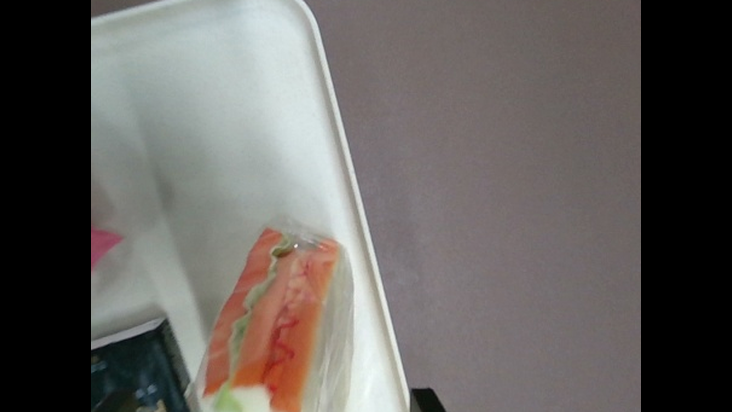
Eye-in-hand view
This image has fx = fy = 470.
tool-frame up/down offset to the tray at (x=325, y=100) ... Up: 4.5in.
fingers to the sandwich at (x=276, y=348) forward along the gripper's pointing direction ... 0.9in.
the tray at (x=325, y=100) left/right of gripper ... Right.
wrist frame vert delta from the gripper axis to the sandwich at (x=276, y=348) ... Up: 0.3in.
